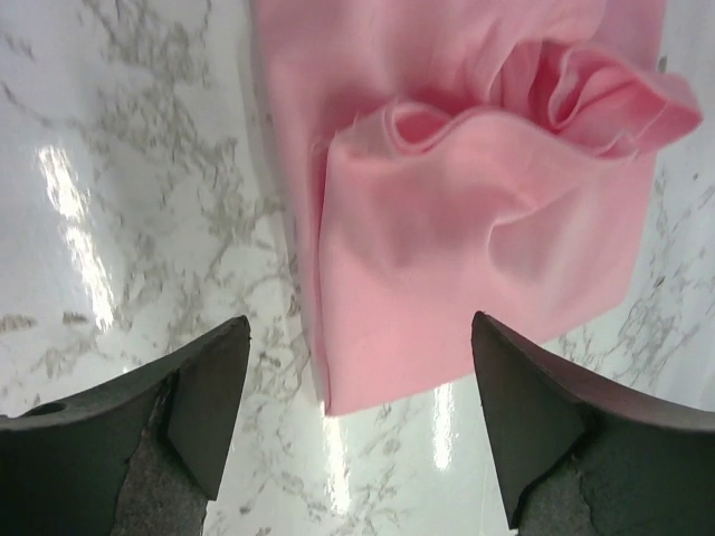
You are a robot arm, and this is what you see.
Prompt: Estimate how far the pink cloth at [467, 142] sits to the left or right of the gripper tips. Measure in mm. Roughly is fine. Spell it out.
Response: Right: forty-four millimetres

Prompt: Could you estimate how far the pink cloth is from the camera (mm)? Roughly is fine. Spell it out.
Response: One hundred seventy-seven millimetres

